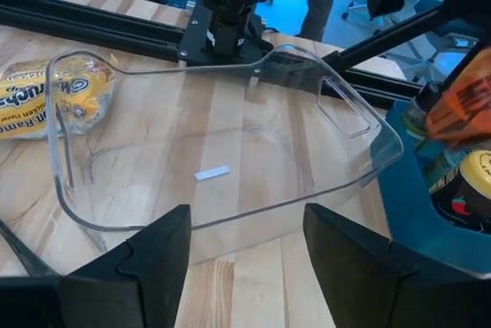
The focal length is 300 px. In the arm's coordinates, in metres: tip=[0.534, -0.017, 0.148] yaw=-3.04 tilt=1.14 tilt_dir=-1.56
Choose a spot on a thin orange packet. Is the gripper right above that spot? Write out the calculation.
Thin orange packet: at (470, 91)
Where the gripper would land: below the picture
Gap right in the picture: about 0.215 m
Gap up in the picture: about 0.167 m
Picture right, in the arm's axes = (cos(yaw), sin(yaw)) = (cos(-3.04), sin(-3.04)) = (-0.995, -0.101)
Picture up, in the arm's axes = (-sin(yaw), cos(yaw)) = (0.101, -0.995)
Move = gap right * picture right + gap up * picture up = 0.215 * (-0.995, -0.101) + 0.167 * (0.101, -0.995) = (-0.197, -0.188) m
Target = tip + move = (0.534, -0.017) + (-0.197, -0.188) = (0.337, -0.205) m
Length of the move = sqrt((-0.197)^2 + (-0.188)^2) = 0.272 m
Lined up (within 0.02 m)? 0.272 >= 0.02, so no
